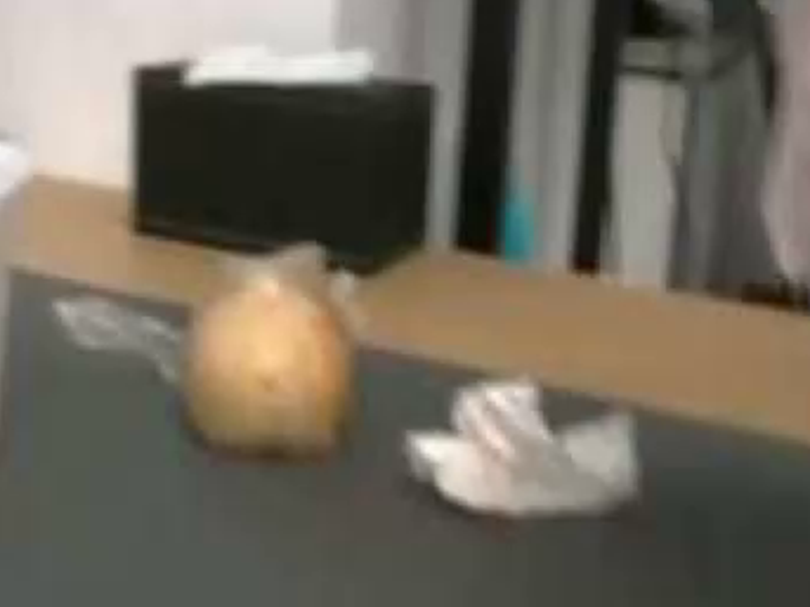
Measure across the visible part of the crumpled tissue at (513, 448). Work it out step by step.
Actual size ~ 10.5 cm
Edges: (405, 448), (636, 448)
Size in the image = 636 - 405 = 231 px
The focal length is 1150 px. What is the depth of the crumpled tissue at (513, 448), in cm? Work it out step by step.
Distance from the camera = focal length * actual size / size in the image = 1150 * 10.5 / 231 = 52.3 cm
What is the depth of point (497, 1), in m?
1.005
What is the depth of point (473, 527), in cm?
47.4
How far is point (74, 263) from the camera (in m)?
0.812
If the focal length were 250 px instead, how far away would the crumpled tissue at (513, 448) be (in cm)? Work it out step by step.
Distance from the camera = focal length * actual size / size in the image = 250 * 10.5 / 231 = 11.4 cm
